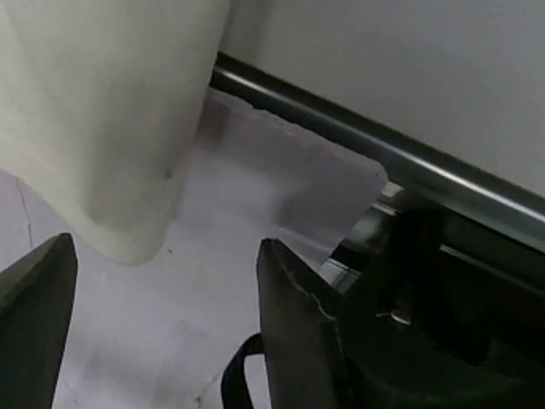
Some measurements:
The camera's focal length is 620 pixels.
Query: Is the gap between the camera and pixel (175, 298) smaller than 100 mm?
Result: No
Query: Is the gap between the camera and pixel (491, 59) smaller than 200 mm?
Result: Yes
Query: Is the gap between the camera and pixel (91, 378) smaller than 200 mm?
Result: No
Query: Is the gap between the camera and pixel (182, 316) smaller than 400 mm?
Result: Yes
